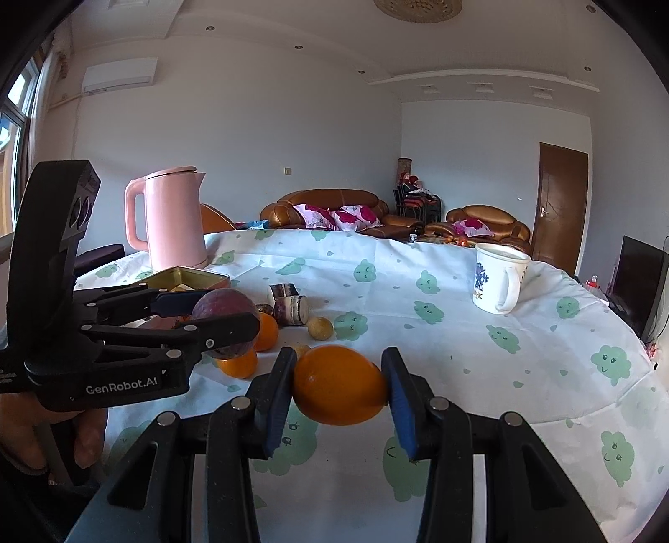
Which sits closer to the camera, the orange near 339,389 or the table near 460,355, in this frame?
the orange
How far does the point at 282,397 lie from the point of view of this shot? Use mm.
about 84 millimeters
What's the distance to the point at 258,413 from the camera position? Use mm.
about 69 millimeters
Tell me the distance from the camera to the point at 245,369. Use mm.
about 213 millimeters
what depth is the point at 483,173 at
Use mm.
about 3403 millimeters
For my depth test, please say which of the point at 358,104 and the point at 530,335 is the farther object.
the point at 358,104
